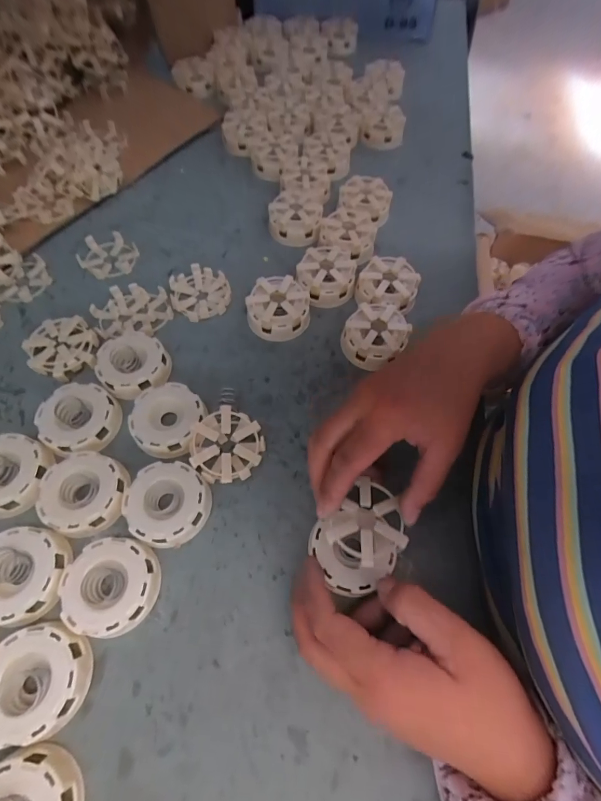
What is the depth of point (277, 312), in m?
0.384
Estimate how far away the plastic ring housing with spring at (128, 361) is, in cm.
36.5
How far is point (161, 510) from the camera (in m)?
0.301
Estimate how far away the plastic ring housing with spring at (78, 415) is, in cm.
33.9
